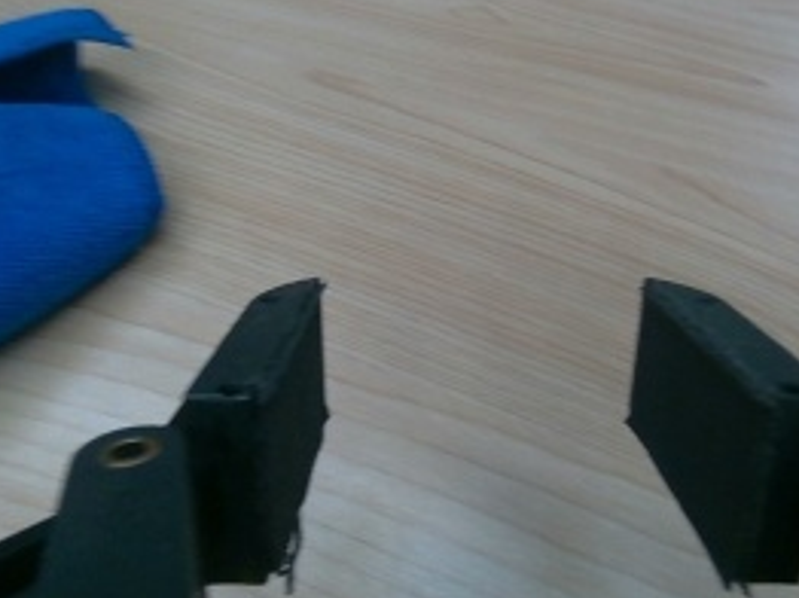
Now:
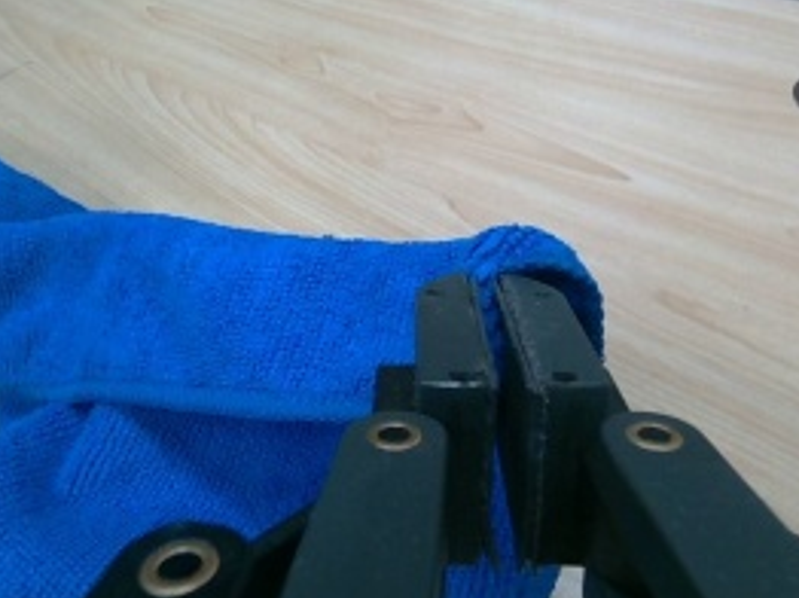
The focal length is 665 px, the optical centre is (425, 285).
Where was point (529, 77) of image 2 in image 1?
out of view
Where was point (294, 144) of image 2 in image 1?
out of view
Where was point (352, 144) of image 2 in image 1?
out of view
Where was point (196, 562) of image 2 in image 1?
on the gripper
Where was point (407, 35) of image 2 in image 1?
out of view
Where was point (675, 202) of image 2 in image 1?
out of view
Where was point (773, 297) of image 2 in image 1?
[427, 67]
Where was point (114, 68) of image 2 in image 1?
out of view
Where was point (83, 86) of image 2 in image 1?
out of view
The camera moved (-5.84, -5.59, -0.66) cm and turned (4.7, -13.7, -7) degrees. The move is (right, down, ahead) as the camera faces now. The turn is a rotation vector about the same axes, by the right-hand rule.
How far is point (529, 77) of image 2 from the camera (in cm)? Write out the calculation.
Same point in image 1: out of view, so can't triangulate
Depth ~ 33.2 cm
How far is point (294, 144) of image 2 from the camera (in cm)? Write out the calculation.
Same point in image 1: out of view, so can't triangulate
Depth ~ 31.0 cm
